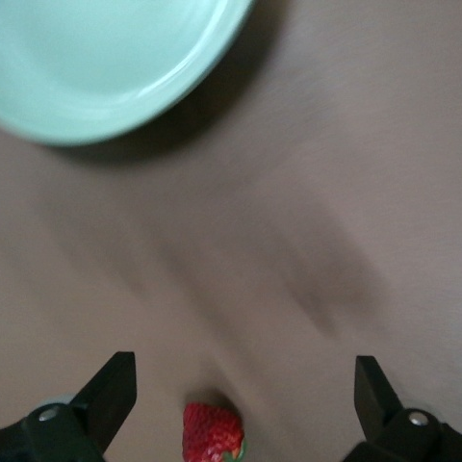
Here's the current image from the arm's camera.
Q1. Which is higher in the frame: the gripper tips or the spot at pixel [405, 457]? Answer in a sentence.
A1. The gripper tips are higher in the frame.

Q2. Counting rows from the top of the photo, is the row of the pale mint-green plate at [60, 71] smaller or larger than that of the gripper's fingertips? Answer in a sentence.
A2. The row number is smaller for the pale mint-green plate at [60, 71].

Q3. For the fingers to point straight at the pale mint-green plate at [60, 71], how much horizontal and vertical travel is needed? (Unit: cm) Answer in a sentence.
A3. Move 10.5 cm left and 14.8 cm up to align with the pale mint-green plate.

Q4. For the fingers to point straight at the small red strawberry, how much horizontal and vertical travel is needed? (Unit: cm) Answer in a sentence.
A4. Move 1.7 cm left and 3.9 cm down to align with the small red strawberry.

